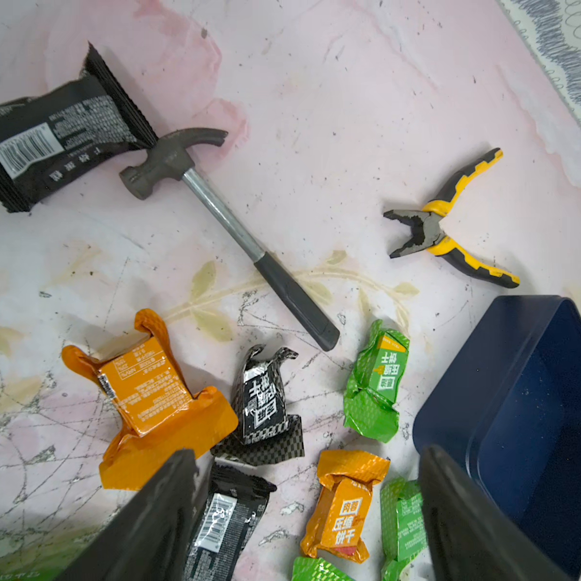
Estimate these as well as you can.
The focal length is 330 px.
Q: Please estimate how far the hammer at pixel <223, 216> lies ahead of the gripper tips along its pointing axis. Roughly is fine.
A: 14 cm
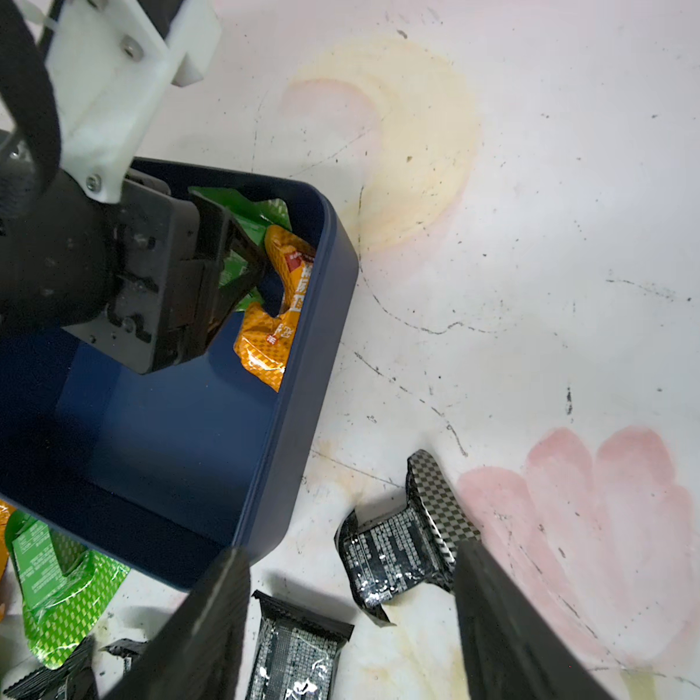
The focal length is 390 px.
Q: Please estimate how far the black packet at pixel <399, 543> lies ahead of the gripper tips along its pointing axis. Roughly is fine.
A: 7 cm
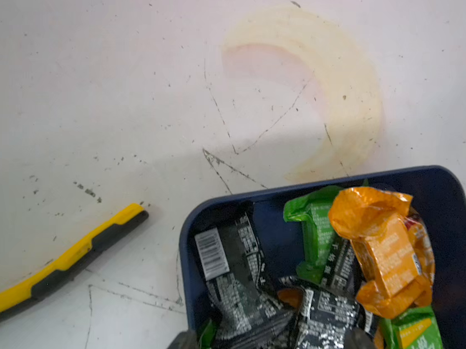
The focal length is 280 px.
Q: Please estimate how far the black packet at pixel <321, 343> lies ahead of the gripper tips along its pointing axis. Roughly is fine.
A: 4 cm
